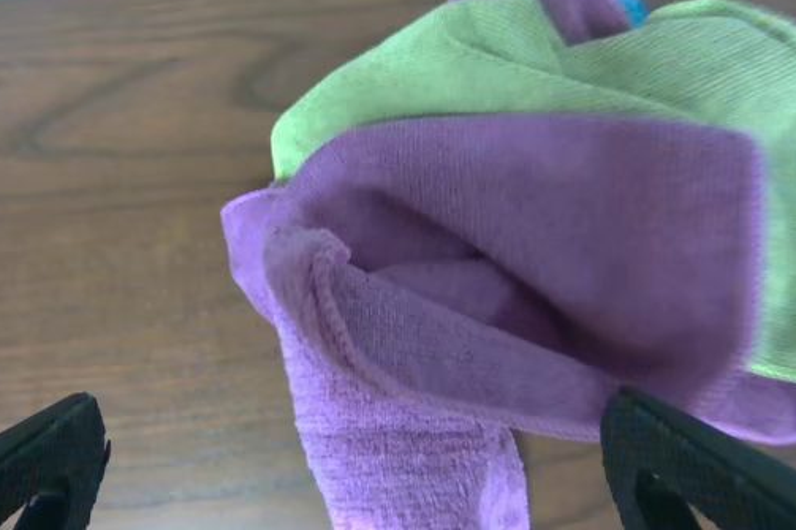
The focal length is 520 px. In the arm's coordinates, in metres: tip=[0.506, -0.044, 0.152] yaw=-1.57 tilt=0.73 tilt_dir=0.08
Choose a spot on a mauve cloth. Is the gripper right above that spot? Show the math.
Mauve cloth: at (496, 263)
Spot straight below the gripper: (364, 412)
Gap right in the image ≈ 0.051 m
Gap up in the image ≈ 0.054 m
Image right, in the arm's axes = (cos(yaw), sin(yaw)) = (cos(-1.57), sin(-1.57)) = (0.001, -1.000)
Image up, in the arm's axes = (-sin(yaw), cos(yaw)) = (1.000, 0.001)
Move = gap right * image right + gap up * image up = 0.051 * (0.001, -1.000) + 0.054 * (1.000, 0.001) = (0.054, -0.051) m
New position = tip + move = (0.506, -0.044) + (0.054, -0.051) = (0.560, -0.095) m
Distance to move = sqrt(0.054^2 + (-0.051)^2) = 0.074 m
Lined up (within 0.02 m)? 0.074 >= 0.02, so no
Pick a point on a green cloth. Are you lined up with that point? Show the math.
Green cloth: at (720, 65)
Spot straight below the gripper: (364, 412)
Gap right in the image ≈ 0.136 m
Gap up in the image ≈ 0.125 m
Image right, in the arm's axes = (cos(yaw), sin(yaw)) = (cos(-1.57), sin(-1.57)) = (0.001, -1.000)
Image up, in the arm's axes = (-sin(yaw), cos(yaw)) = (1.000, 0.001)
Move = gap right * image right + gap up * image up = 0.136 * (0.001, -1.000) + 0.125 * (1.000, 0.001) = (0.125, -0.136) m
New position = tip + move = (0.506, -0.044) + (0.125, -0.136) = (0.631, -0.180) m
Distance to move = sqrt(0.125^2 + (-0.136)^2) = 0.185 m
Lined up (within 0.02 m)? 0.185 >= 0.02, so no
